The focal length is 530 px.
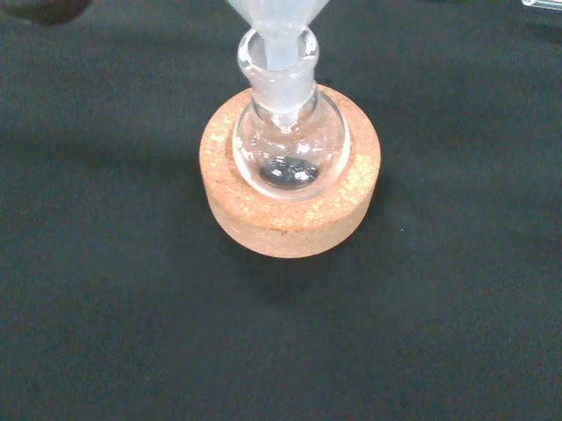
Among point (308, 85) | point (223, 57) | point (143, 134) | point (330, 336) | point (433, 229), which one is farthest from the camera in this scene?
point (223, 57)

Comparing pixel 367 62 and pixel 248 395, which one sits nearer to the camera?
pixel 248 395

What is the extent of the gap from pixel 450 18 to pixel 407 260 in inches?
6.13

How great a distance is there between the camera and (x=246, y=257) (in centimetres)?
23.8

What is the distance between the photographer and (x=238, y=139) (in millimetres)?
225

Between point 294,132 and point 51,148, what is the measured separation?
12.8 centimetres

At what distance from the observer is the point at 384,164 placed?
0.26m

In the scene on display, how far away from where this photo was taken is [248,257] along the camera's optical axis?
0.24 meters

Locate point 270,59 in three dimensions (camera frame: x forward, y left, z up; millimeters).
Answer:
(176, 4, 50)

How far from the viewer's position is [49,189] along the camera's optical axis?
0.829ft

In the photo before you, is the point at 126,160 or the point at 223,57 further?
the point at 223,57

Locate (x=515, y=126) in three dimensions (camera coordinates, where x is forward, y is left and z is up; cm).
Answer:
(27.6, -11.8, 4.3)

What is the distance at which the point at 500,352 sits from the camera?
0.22m

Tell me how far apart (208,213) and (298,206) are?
0.05 m

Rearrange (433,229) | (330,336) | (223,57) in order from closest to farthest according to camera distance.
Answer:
(330,336), (433,229), (223,57)

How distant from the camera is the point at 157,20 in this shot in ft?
1.00

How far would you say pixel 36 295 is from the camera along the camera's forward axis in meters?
0.23

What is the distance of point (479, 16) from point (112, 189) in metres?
0.23

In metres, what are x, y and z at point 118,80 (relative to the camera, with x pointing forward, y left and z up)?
(0.284, 0.087, 0.069)

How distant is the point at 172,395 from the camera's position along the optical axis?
0.21 metres

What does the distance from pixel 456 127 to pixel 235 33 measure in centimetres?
13.1

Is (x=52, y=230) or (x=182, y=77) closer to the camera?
(x=52, y=230)

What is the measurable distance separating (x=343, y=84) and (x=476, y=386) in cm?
16.1
